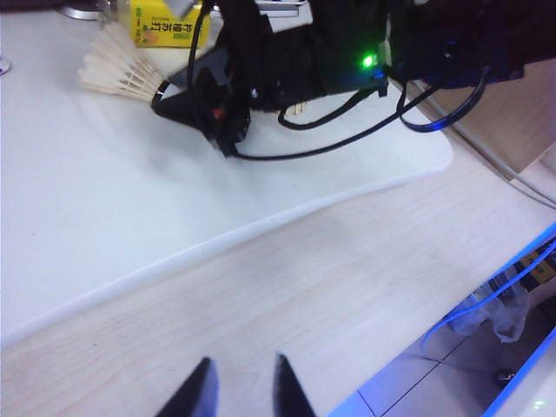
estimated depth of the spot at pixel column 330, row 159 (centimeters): 42.0
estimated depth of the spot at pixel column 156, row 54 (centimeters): 43.0
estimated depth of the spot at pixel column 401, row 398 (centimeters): 116.5
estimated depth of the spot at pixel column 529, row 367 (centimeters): 41.1
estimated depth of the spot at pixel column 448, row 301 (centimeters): 43.4
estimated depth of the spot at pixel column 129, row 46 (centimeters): 36.3
